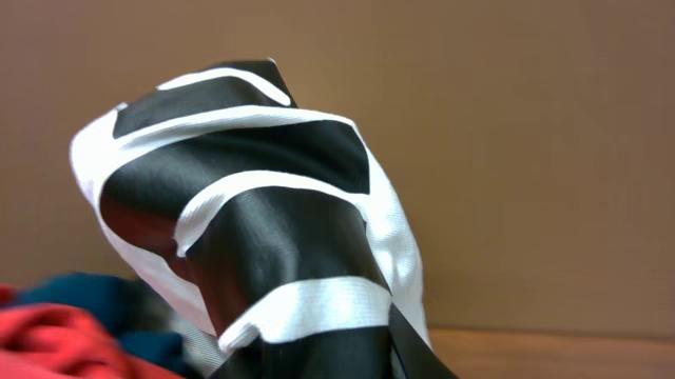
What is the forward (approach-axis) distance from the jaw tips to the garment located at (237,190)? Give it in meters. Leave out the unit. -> 0.005
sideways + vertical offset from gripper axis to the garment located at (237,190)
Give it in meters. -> left 0.024 / up 0.035
